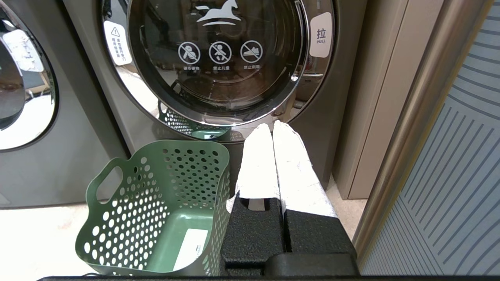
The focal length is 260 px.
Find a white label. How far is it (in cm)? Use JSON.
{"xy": [115, 34], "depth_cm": 57.3}
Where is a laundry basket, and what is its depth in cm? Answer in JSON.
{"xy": [151, 233], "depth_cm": 78.3}
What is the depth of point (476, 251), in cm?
26.2
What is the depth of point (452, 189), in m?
0.28
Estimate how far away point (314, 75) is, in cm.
63.7
